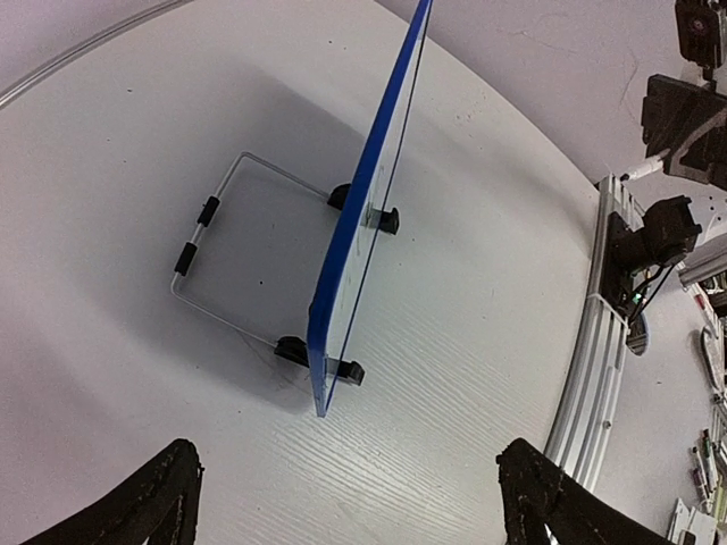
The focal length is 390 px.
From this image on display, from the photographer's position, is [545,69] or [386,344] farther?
[545,69]

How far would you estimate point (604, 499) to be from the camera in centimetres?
35.8

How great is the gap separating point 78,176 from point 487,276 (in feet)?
1.459

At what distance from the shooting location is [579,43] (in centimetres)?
49.1

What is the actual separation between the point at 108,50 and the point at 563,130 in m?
0.744

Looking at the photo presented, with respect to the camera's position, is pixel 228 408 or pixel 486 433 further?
pixel 486 433

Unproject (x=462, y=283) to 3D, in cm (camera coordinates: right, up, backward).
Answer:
(11.8, -1.9, -40.8)

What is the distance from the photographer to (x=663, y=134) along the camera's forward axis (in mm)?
193

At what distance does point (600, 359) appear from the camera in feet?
1.435

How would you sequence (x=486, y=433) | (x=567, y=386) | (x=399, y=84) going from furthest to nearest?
(x=567, y=386), (x=486, y=433), (x=399, y=84)

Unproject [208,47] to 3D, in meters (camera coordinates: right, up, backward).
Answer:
(-0.185, 0.277, -0.414)

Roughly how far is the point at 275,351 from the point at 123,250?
0.158 meters

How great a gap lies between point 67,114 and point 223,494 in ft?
1.318

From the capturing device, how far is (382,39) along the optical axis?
1.790 ft

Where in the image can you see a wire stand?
(209, 211)

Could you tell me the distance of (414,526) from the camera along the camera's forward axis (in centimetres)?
28.7

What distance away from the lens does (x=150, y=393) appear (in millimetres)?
258

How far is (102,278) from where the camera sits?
275 mm
